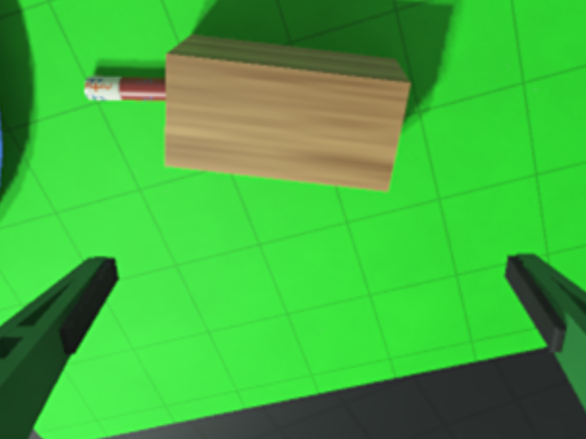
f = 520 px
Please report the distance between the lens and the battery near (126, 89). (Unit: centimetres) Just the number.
23.0

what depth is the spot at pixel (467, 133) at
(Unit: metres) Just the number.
0.244

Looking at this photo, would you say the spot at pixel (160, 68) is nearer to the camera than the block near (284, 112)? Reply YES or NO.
NO.

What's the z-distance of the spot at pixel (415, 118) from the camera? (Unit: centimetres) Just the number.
24.1

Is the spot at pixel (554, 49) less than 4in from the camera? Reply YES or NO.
NO.

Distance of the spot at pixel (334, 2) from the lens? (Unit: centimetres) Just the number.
21.7

